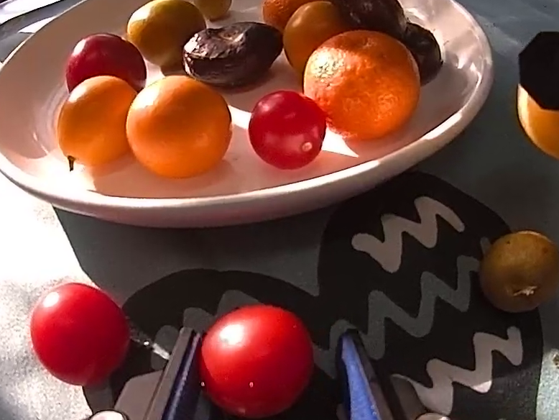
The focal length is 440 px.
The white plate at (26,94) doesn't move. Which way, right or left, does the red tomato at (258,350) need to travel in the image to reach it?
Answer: left
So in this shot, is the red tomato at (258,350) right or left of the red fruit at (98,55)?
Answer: right
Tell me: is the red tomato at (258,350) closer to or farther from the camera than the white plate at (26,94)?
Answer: closer
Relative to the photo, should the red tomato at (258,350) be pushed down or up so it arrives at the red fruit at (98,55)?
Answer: up
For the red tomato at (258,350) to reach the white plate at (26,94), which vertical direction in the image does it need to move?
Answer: up
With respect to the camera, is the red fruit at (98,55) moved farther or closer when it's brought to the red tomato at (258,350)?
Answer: closer
